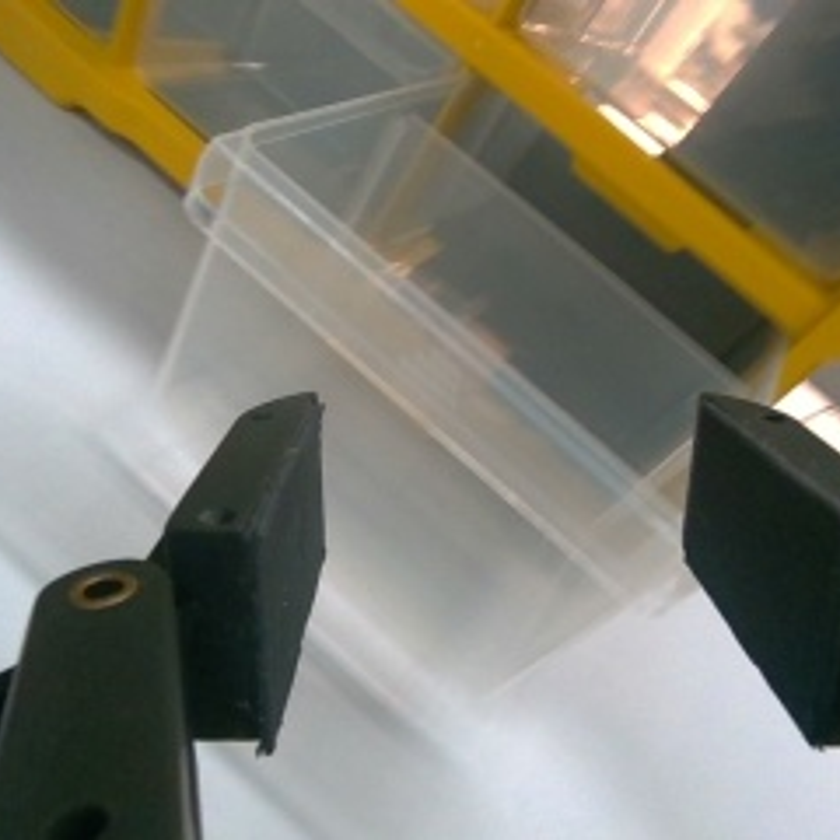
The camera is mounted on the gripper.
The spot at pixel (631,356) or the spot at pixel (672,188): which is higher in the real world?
spot at pixel (672,188)

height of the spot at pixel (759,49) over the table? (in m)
0.154

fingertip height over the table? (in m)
0.104

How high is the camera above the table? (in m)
0.172

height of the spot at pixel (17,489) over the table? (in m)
0.000

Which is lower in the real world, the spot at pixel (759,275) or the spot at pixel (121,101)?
spot at pixel (121,101)

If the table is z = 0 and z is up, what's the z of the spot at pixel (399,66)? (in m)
0.096

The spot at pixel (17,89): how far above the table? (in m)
0.000

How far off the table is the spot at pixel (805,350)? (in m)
0.109

